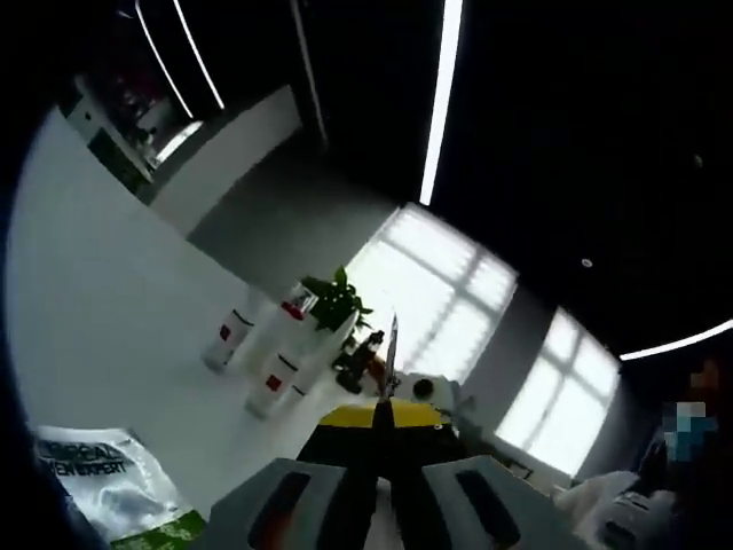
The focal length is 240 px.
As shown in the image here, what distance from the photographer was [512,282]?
8.294 ft

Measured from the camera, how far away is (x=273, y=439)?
21.3 centimetres

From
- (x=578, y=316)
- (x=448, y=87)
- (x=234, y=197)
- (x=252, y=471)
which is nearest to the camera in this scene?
(x=252, y=471)

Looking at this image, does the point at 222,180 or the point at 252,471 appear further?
the point at 222,180

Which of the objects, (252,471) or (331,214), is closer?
(252,471)

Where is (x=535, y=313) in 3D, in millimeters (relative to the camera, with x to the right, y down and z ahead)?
(1802, 278, 2343)

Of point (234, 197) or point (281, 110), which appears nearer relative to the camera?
point (281, 110)

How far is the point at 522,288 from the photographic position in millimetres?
2458

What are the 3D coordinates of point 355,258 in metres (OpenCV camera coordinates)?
(-0.237, -0.333, 2.626)

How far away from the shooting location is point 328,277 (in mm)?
2507

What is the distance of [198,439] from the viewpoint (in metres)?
0.125

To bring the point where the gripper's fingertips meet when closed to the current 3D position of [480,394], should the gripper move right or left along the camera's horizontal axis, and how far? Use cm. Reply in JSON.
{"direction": "right", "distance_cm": 101.9}

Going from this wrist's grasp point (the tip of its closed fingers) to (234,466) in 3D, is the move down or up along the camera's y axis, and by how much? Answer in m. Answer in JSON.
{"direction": "down", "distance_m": 0.091}

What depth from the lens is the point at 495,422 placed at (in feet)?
6.439

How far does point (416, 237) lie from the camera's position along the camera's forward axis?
8.875 feet

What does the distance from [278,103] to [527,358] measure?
3991 mm

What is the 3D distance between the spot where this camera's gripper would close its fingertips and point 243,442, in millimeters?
161

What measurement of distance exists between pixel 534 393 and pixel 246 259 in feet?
11.825

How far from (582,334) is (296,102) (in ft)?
14.977

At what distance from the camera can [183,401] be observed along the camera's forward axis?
0.148 metres

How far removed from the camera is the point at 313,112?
2.306 m

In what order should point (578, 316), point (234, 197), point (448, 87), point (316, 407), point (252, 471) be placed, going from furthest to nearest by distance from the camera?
point (234, 197)
point (578, 316)
point (448, 87)
point (316, 407)
point (252, 471)

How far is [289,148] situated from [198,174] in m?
1.862

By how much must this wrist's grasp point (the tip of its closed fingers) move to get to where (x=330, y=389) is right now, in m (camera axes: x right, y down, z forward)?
(-0.131, 0.233, 0.517)

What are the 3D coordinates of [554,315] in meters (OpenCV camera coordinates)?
(2.101, 0.315, 2.307)

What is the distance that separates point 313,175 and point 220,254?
5.361 ft

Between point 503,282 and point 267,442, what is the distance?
281.9 centimetres
